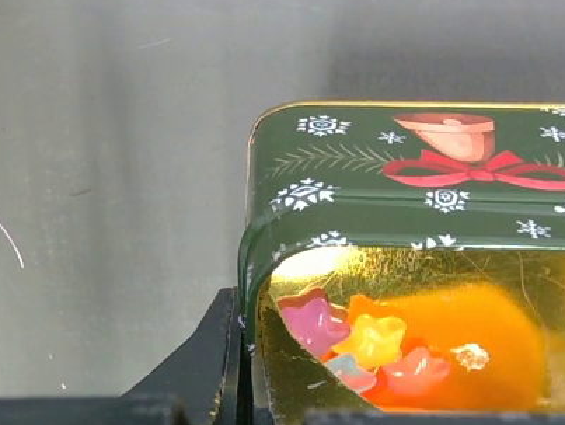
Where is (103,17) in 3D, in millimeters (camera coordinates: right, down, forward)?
(-64, -69, 192)

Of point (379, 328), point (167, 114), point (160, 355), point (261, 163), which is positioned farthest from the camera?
point (160, 355)

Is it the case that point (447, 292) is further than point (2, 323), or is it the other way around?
point (2, 323)

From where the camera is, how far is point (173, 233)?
214mm

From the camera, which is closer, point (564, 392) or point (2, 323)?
point (564, 392)

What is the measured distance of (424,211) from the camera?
0.110 metres

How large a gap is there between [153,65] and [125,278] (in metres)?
0.084

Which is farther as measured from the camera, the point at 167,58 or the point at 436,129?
the point at 167,58

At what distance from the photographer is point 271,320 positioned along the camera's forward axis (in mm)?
113

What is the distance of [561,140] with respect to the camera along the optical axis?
0.127 meters

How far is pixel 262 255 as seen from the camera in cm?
10.5

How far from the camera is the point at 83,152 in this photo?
0.203 m

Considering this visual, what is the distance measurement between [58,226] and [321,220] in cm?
14.1

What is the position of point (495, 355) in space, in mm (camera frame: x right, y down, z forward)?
(73, 49, 191)

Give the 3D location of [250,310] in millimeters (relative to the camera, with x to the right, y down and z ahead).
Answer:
(-6, 19, 104)

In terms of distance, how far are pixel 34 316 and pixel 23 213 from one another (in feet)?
0.144

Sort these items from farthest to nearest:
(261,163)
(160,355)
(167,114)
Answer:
1. (160,355)
2. (167,114)
3. (261,163)

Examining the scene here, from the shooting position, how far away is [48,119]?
19.9cm

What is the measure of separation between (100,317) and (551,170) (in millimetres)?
175

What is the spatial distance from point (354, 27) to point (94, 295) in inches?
5.68

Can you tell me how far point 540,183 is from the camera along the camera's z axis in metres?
0.115

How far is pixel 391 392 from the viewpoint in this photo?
0.599 feet

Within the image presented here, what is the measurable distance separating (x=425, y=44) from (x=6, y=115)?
6.15 inches
